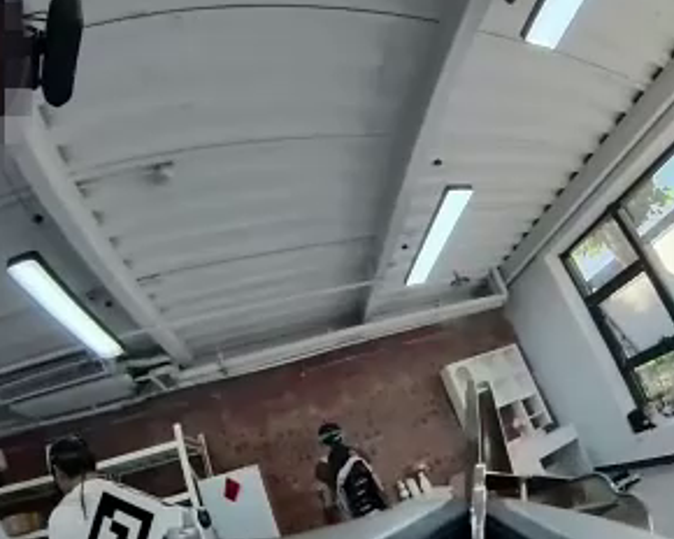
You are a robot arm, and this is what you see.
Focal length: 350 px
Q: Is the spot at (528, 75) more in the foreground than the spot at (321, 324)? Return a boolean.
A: True
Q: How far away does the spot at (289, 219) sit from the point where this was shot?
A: 2.57 m.
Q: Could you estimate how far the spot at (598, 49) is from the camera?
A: 1.64 m.
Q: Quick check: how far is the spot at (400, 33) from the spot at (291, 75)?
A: 0.55 m.
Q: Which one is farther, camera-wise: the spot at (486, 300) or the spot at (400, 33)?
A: The spot at (486, 300).
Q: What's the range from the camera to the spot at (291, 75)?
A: 1.69 m.
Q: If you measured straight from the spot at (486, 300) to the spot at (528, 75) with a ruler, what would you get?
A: 2.68 m.
